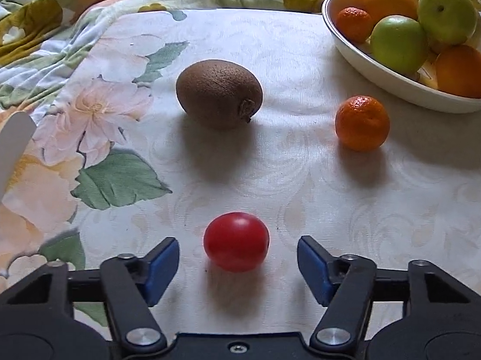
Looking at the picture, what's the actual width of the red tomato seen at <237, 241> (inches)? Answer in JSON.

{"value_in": 1.3}

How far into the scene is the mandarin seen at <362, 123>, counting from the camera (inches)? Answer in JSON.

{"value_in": 7.4}

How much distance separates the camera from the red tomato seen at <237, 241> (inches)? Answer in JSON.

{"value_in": 6.0}

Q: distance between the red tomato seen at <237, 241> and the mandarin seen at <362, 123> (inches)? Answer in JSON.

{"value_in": 4.2}

